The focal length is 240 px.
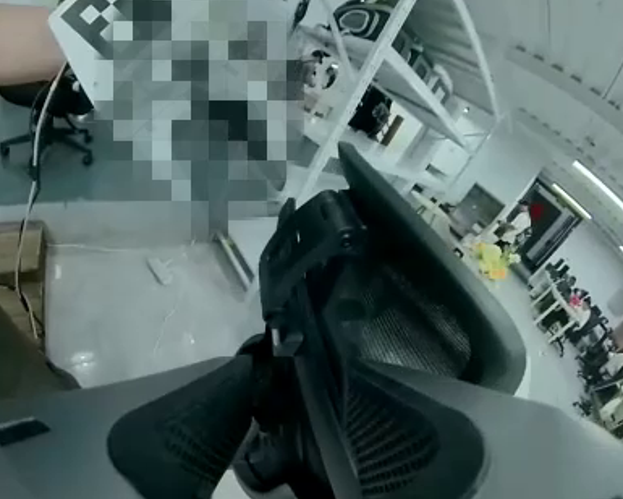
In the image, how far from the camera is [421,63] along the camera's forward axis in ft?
3.362

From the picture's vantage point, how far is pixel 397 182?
272.7 centimetres

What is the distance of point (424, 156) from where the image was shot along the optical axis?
245.5 centimetres

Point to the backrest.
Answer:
(385, 313)

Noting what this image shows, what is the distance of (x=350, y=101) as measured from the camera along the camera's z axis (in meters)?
0.801
